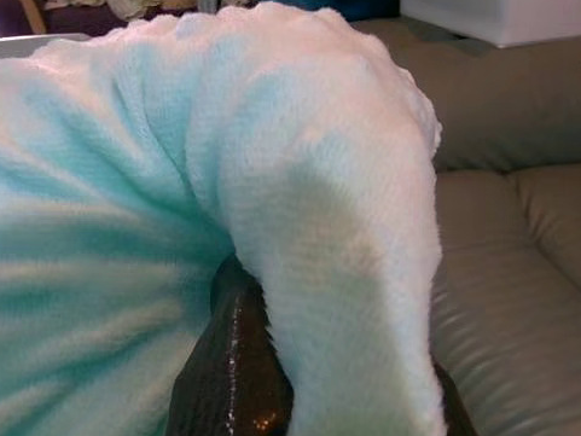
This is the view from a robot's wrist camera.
What's the depth to point column 273, row 419? 5.8 centimeters.
Estimate depth: point column 11, row 69. 11.0 centimeters.
Tell me whether point column 268, row 376 is closer to the camera than point column 218, row 128. (Y/N) Y.
Point column 302, row 35 — depth? 10.5 centimeters.
Give the depth of point column 233, row 132 relative to the camera. 8.1 centimeters.
